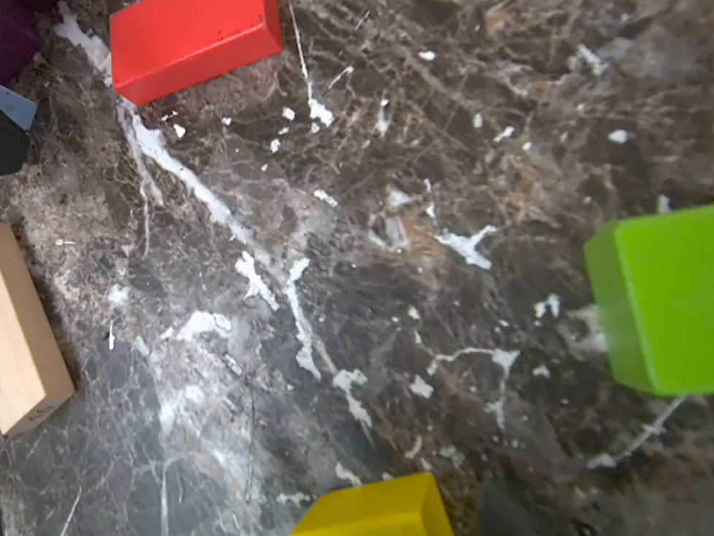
| camera proximity the spot at (x=693, y=514) vs the spot at (x=218, y=157) | The spot at (x=693, y=514) |
| the spot at (x=582, y=184) camera distance | 13.6 cm |
| camera-to-spot at (x=661, y=17) distance | 13.6 cm |
| the spot at (x=218, y=157) ↔ the spot at (x=693, y=514) distance | 14.4 cm |
| depth to the spot at (x=585, y=144) | 13.7 cm |
| distance from camera to the spot at (x=251, y=322) | 15.0 cm |
